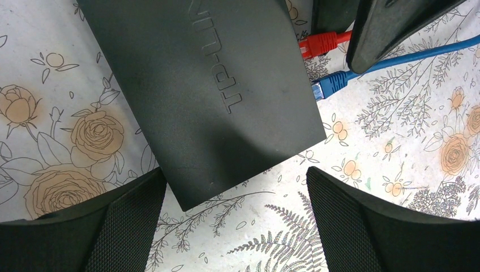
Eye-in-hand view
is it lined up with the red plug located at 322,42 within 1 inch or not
No
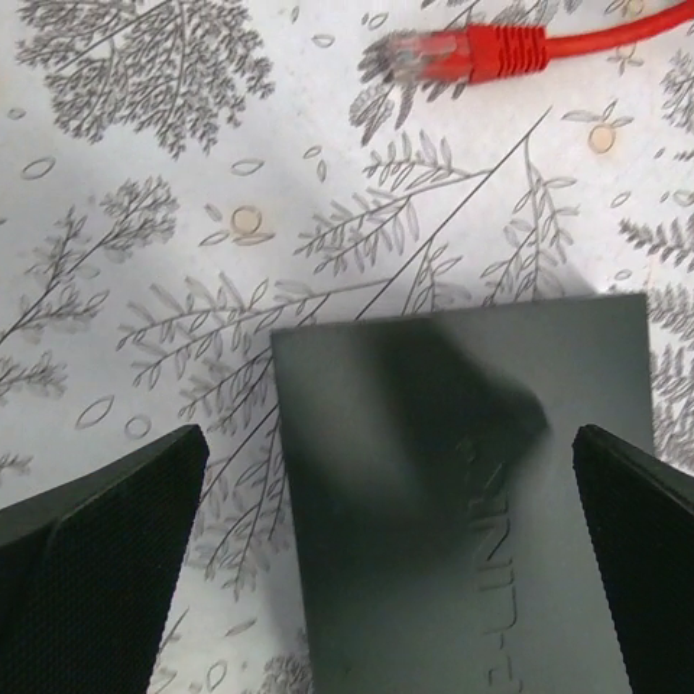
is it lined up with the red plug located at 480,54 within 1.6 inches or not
No
